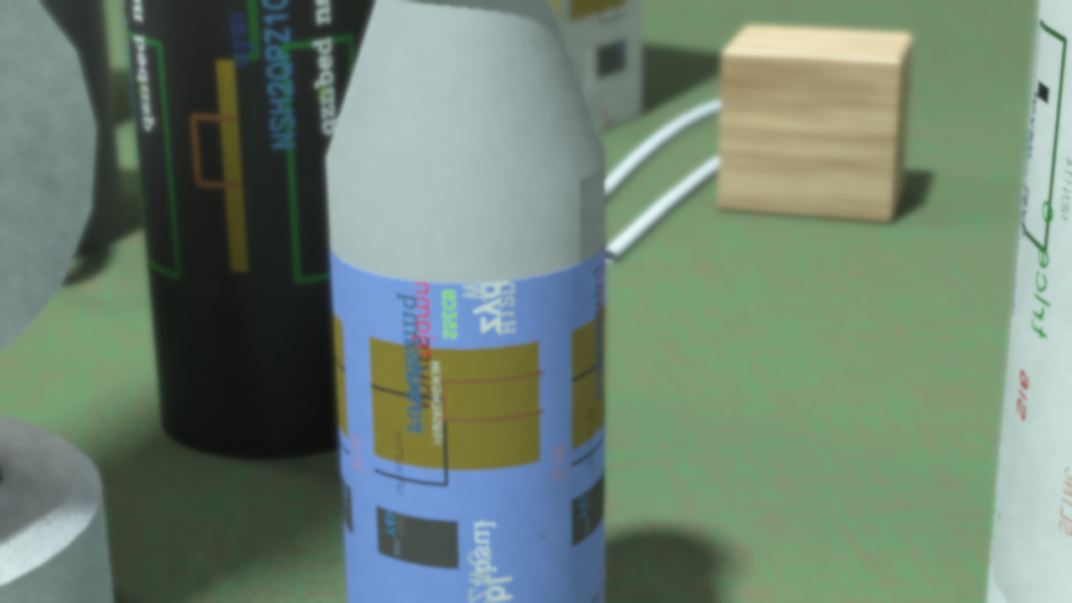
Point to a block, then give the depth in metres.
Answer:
(814,123), 0.588 metres

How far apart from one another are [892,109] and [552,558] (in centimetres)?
31.7

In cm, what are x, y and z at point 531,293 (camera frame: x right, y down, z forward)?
(-0.1, -0.1, 28.4)

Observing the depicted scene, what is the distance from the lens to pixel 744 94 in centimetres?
59.2

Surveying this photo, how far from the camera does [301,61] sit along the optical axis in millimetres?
395

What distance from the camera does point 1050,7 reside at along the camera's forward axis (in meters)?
0.253

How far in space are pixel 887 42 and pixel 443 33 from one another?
0.350 meters

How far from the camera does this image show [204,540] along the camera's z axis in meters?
0.387

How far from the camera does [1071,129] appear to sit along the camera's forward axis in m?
0.248

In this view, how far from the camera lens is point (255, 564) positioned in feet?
1.235

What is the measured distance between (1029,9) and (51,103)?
0.730 m

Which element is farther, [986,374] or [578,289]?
[986,374]

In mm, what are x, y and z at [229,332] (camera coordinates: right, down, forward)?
(-71, 7, 414)

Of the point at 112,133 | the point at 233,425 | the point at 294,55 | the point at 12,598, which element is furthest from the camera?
the point at 112,133

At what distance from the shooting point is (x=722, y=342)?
0.494m

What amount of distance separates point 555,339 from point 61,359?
0.779ft

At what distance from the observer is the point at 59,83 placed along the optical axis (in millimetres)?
309

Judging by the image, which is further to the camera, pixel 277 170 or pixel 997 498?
pixel 277 170
